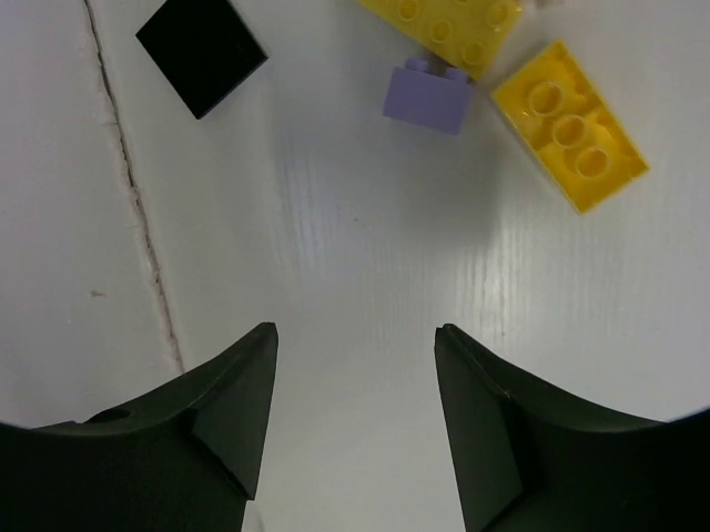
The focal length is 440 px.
[request] To slide the small yellow lego at column 550, row 102 to the nearest side edge of the photo, which way should it move, left or right? Return JSON.
[reply] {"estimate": "right"}
[request] Swinging the camera to the left, is the small yellow lego at column 550, row 102 lost from view earlier or later than the middle of the current shot? Return JSON.
[reply] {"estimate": "earlier"}
[request] Laying a cloth over one half of the frame, right or left, which half leaves the black square uncovered? Return JSON.
[reply] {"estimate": "right"}
[request] If someone wants to set a spoon beside the black square on the side opposite the gripper, which side, right or left, in the camera's view should they use? Return JSON.
[reply] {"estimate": "left"}
